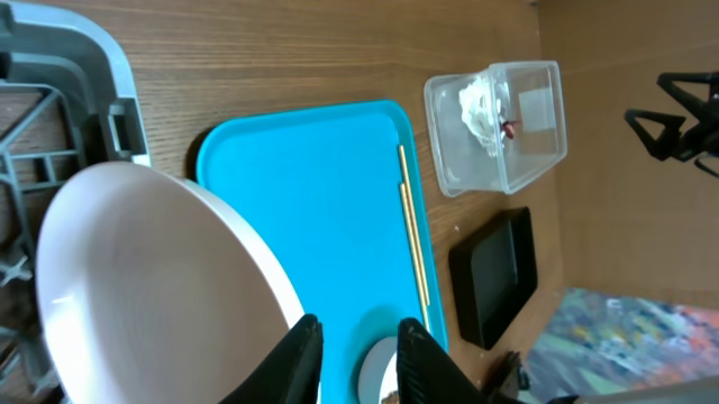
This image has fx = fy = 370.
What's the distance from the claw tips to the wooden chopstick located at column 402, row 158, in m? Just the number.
0.420

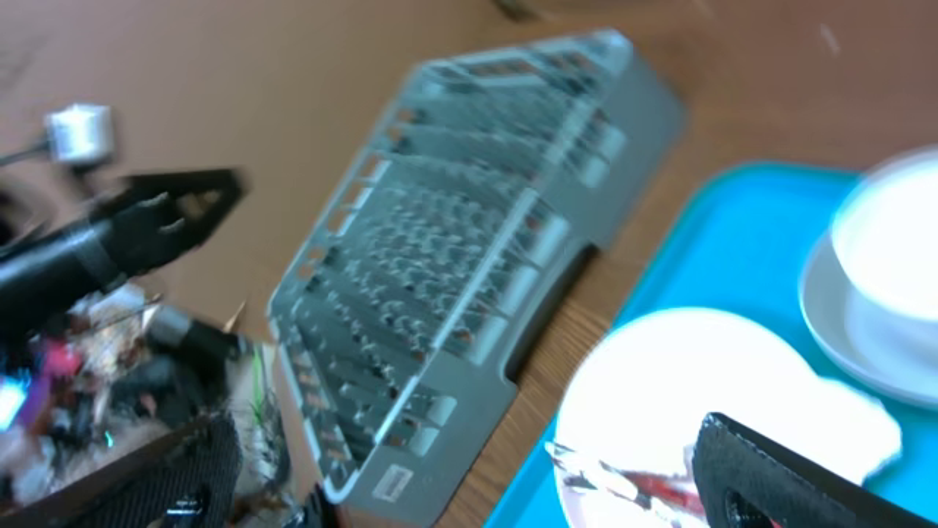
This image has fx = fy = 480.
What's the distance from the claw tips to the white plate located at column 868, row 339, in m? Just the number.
0.269

